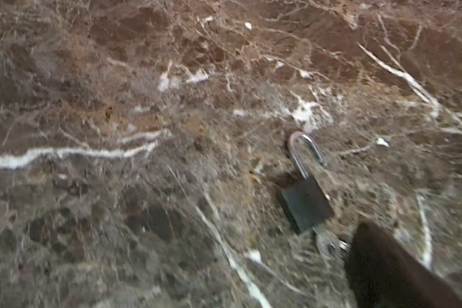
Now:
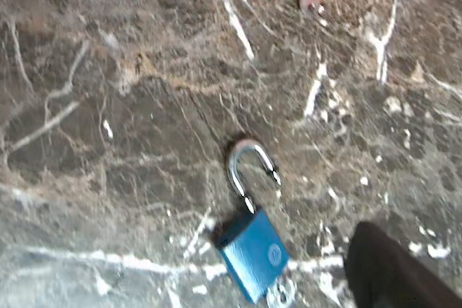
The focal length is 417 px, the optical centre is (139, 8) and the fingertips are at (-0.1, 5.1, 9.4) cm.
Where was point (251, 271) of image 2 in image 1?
out of view
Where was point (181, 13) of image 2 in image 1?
[196, 301]
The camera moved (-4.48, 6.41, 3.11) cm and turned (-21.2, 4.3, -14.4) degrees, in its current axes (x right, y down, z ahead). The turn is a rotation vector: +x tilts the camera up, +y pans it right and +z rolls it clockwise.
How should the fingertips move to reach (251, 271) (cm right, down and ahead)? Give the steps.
Same point in image 1: out of view, so can't triangulate
Depth ≈ 24.5 cm
Right of the camera ≈ 6.6 cm
Down from the camera ≈ 14.5 cm
Offset = (right, down, depth) - fingertips = (6.6, 14.5, 24.5) - (-0.1, 5.1, 9.4) = (6.7, 9.4, 15.1) cm
Between the fingers? no
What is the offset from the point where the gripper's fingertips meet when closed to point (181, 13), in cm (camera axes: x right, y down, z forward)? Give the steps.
Same point in image 1: (196, 301)
Lens distortion: small, but non-square pixels can throw off triangulation
Depth ≈ 27.5 cm
Right of the camera = (x - centre x) · depth / focal length = (181 - 139) · 27.5 / 417 = 2.8 cm
Down from the camera = (y - centre y) · depth / focal length = (13 - 8) · 27.5 / 417 = 0.3 cm
Offset = (right, down, depth) - fingertips = (2.8, 0.3, 27.5) - (-0.1, 5.1, 9.4) = (2.9, -4.8, 18.1) cm
Between the fingers? no
